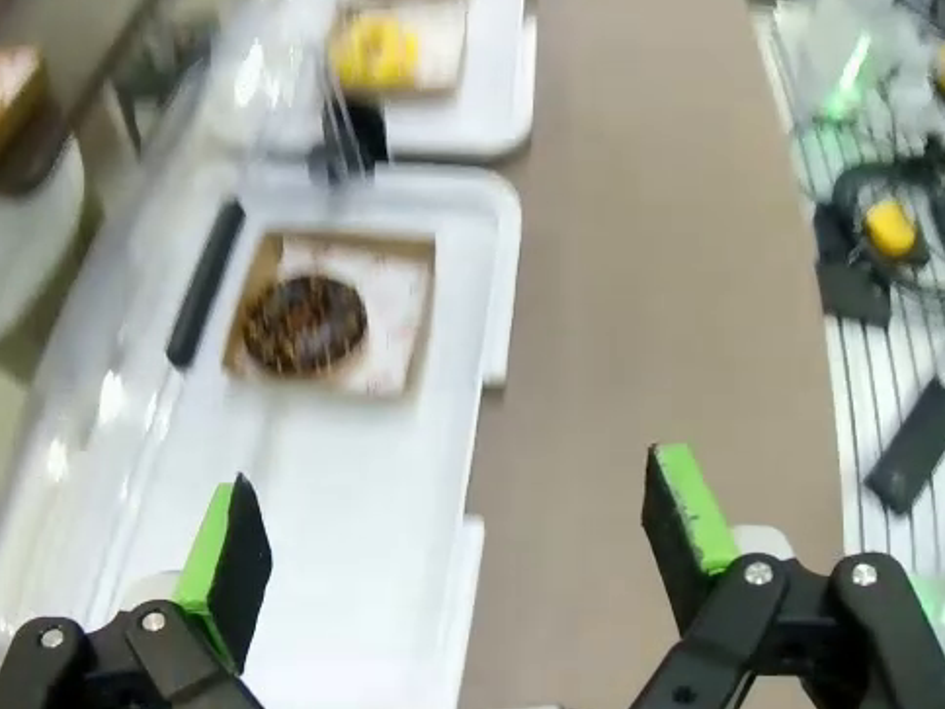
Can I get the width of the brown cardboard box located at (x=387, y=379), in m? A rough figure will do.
0.15
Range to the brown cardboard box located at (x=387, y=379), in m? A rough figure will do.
0.51
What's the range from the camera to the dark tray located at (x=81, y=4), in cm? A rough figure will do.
50
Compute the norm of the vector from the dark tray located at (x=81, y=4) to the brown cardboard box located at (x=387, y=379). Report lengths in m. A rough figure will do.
0.38
